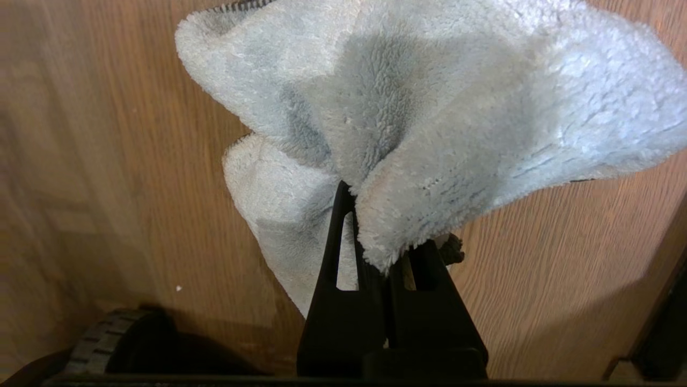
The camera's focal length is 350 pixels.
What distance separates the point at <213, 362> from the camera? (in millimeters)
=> About 533 millimeters from the camera.
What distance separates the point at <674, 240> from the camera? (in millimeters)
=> About 357 millimeters from the camera.
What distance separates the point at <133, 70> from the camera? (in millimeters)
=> About 361 millimeters from the camera.
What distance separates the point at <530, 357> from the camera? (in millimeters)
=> About 453 millimeters from the camera.
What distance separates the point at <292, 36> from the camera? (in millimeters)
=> About 115 millimeters from the camera.
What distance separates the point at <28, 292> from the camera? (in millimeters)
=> About 536 millimeters from the camera.
